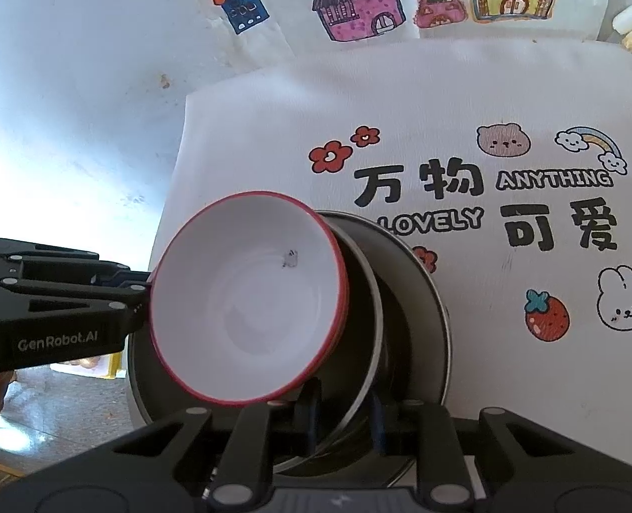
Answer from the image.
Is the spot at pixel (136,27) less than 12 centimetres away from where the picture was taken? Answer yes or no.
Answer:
No
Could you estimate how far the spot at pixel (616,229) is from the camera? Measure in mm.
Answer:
It's roughly 174 millimetres from the lens.
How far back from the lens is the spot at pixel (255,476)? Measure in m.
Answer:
Looks like 0.057 metres.
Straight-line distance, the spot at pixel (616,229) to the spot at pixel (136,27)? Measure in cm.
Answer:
My estimate is 43.0 centimetres.
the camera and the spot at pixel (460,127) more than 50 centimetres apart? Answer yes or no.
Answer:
No
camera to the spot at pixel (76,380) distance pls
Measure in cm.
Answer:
About 108.9 centimetres from the camera.
